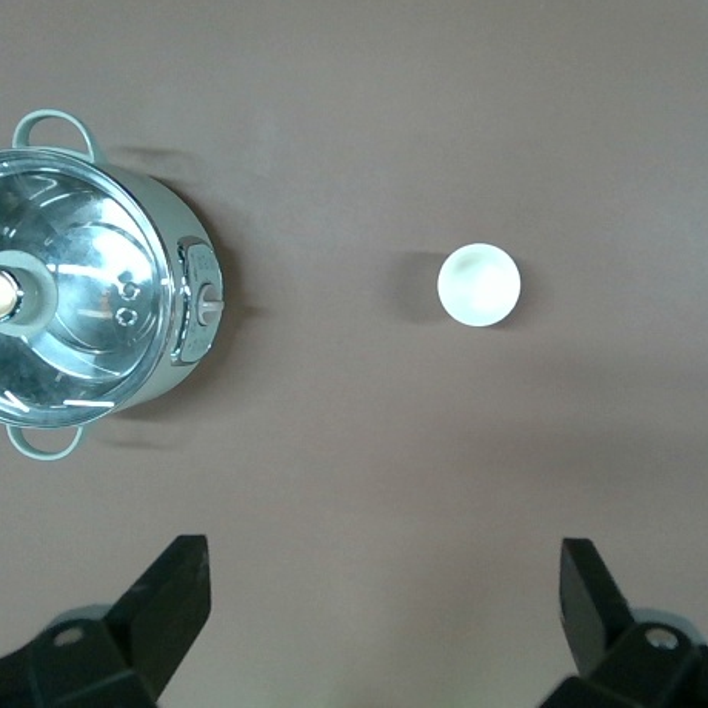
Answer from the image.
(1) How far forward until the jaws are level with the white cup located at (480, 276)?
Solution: About 43.0 cm.
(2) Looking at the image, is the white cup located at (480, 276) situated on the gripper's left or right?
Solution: Right.
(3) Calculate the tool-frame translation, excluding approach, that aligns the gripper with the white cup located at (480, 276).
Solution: Right: 6.7 cm, then up: 9.2 cm.
